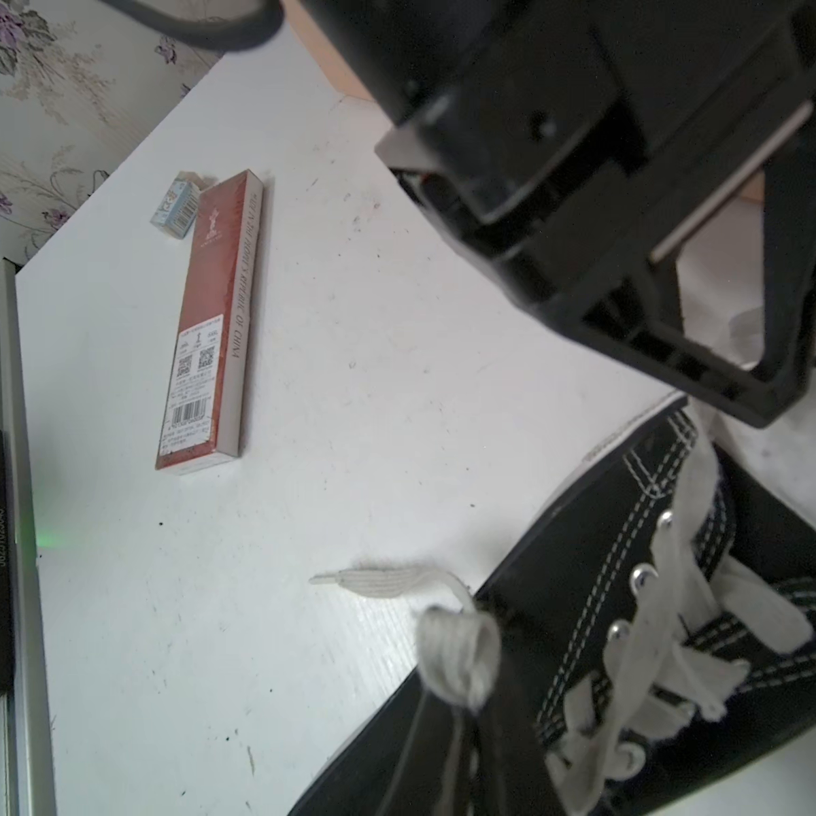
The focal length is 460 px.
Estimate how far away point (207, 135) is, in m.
0.39
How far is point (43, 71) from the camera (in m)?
0.41
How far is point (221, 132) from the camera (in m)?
0.38
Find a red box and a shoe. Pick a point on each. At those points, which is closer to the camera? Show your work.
Red box: pixel (207, 378), depth ≈ 25.8 cm
Shoe: pixel (727, 582), depth ≈ 11.7 cm
Depths: 11.7 < 25.8
Closer to the camera: shoe
